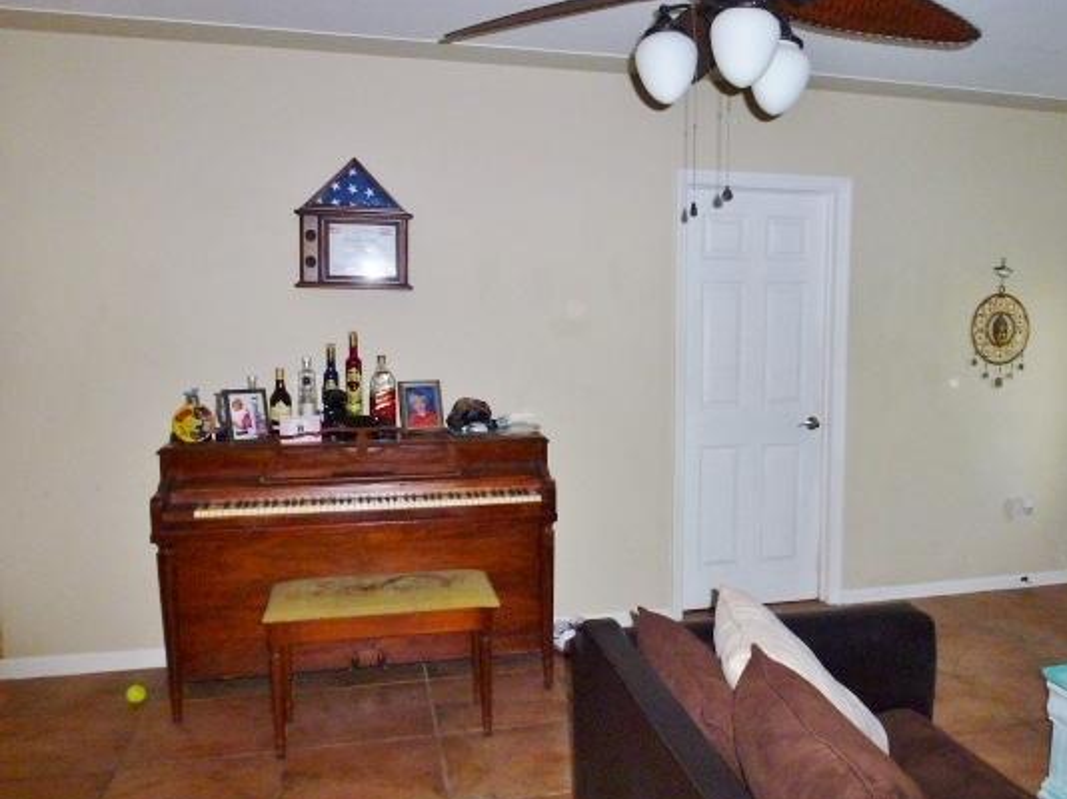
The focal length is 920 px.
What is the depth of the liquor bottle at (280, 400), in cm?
367.8
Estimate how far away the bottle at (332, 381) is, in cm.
369.6
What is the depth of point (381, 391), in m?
3.692
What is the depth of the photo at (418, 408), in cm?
386.5
